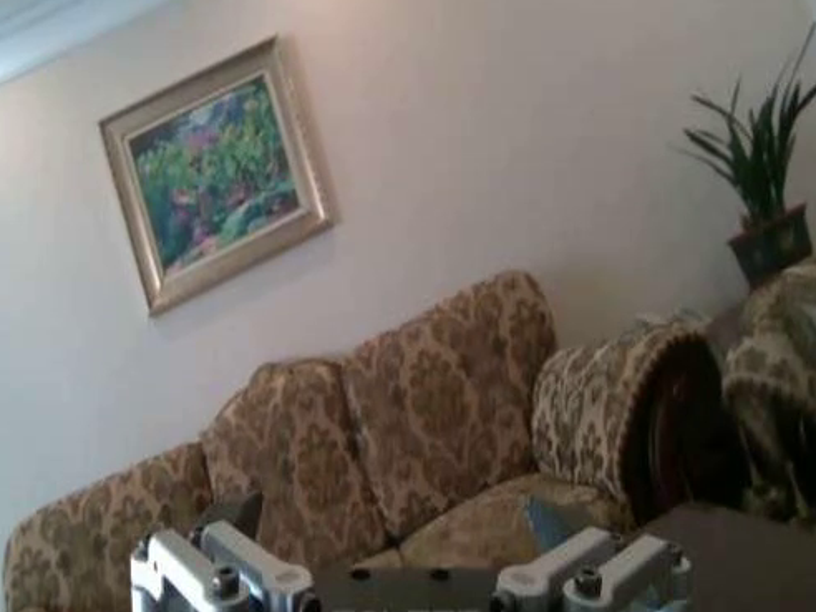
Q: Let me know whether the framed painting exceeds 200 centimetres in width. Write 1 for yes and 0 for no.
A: 0
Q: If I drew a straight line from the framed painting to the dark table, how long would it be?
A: 207 centimetres
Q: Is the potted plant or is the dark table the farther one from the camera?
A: the potted plant
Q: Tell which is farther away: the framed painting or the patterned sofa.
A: the framed painting
